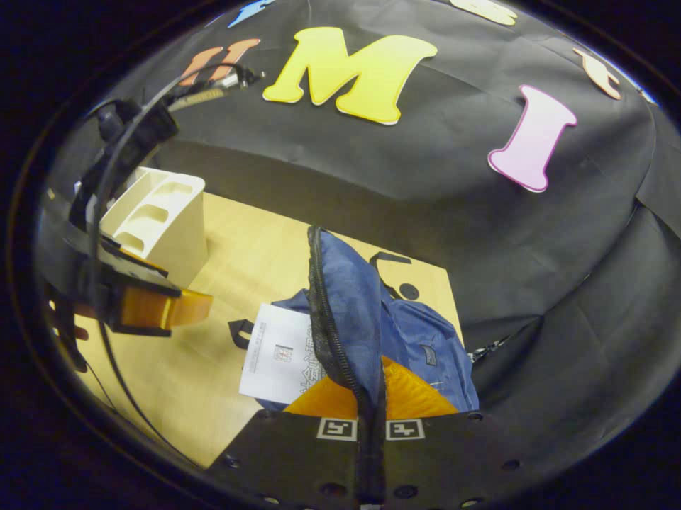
Query: For this image, determine the depth of the spot at column 478, row 276.
Result: Roughly 63 cm.
Query: Report the point-to-point distance between the spot at column 410, row 257 and the spot at column 518, row 240.
Result: Just about 33 cm.
Query: How far away does the spot at column 318, row 196 sit from the point where this was shot?
Result: Around 60 cm.
Query: how far away is the spot at column 449, row 172 from the spot at column 318, row 196
Result: Estimated: 33 cm.
